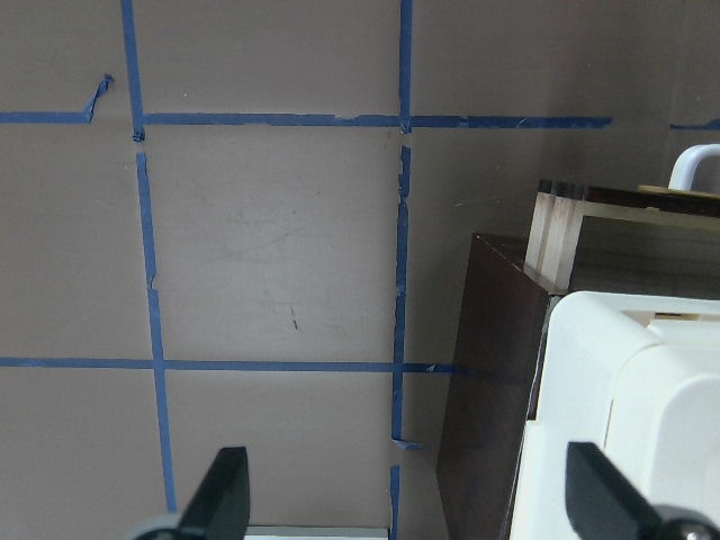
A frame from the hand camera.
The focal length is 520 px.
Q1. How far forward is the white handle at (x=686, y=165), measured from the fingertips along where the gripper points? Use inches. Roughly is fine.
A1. 11 inches

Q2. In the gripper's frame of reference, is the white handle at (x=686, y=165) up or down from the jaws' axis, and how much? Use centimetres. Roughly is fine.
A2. Up by 11 centimetres

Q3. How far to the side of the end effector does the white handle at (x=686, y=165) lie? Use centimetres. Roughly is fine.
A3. Right by 25 centimetres

